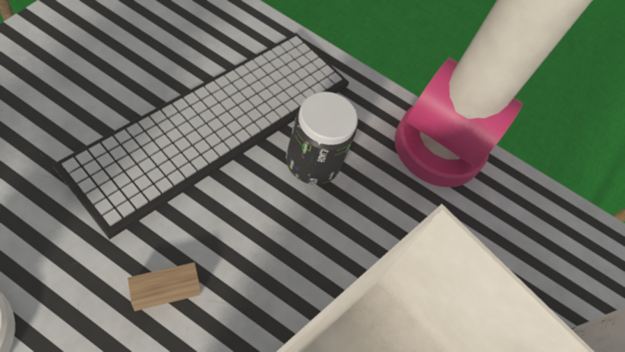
distance camera to the jar located at (321, 137):
63.7 cm.
excess range of point (210, 139) relative to the block located at (163, 286):
13.1 cm.
the keyboard located at (194, 134) depth value:
72.3 cm.
range offset point (506, 134) behind point (409, 287):
112.8 cm.
